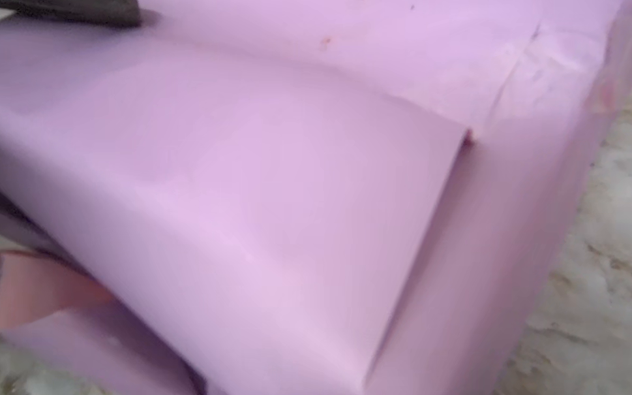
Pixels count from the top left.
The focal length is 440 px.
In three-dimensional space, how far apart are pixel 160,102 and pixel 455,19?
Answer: 6.1 cm
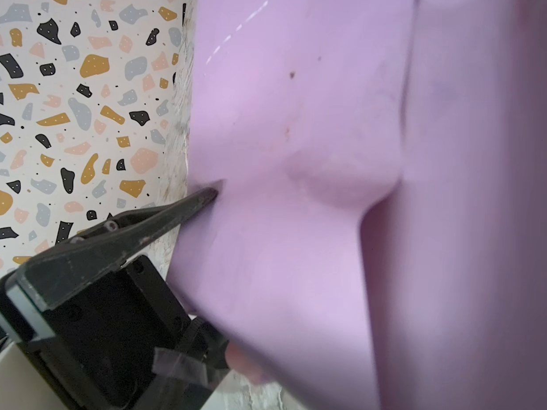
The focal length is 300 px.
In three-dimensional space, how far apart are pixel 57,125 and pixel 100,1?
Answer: 26.0 cm
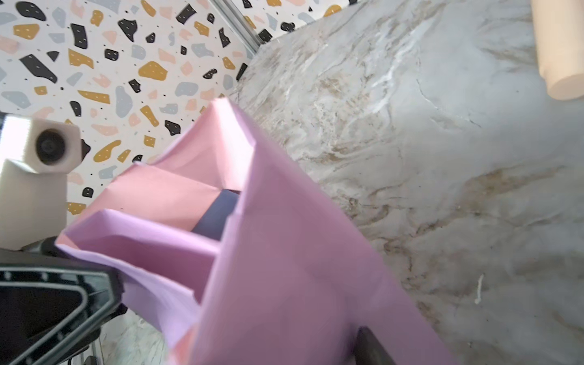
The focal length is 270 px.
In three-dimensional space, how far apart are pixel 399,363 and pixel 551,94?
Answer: 21.2 cm
